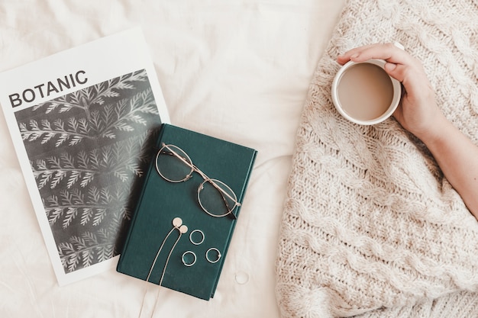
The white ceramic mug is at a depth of 783 mm.
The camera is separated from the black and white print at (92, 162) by 847 mm.
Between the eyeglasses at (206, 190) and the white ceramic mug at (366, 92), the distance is 241 mm.
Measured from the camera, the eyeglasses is 823 mm away.
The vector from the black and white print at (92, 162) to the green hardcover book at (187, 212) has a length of 149 mm.
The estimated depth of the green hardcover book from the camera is 823 mm.
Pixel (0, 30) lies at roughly 853 mm from the camera.
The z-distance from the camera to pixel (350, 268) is 805 mm.
